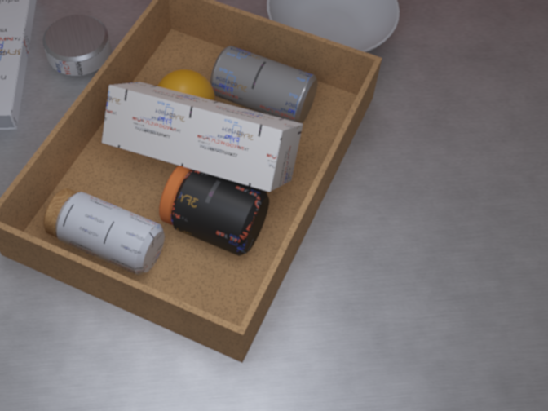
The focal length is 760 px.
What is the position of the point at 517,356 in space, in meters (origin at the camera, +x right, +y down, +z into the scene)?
(0.258, 0.160, 0.808)

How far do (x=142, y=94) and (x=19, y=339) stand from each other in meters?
0.292

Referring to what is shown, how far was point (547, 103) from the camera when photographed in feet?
3.282

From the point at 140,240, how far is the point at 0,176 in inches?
9.06

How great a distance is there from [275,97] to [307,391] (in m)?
0.351

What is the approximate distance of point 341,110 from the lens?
3.201ft

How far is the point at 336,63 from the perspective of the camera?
96.0 centimetres

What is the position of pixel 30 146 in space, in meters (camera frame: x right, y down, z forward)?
(-0.301, -0.073, 0.929)

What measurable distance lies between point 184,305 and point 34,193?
0.792 feet

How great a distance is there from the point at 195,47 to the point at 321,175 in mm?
309

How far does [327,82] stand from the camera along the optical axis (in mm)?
996

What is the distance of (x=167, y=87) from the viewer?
0.889 metres

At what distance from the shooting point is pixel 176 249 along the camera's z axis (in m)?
0.856

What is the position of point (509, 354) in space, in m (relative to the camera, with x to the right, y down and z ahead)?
(0.249, 0.158, 0.809)

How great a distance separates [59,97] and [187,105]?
9.90 inches

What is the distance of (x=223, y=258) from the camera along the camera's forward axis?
85.3 cm

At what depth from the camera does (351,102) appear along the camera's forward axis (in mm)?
984

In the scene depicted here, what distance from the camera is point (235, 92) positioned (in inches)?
36.64
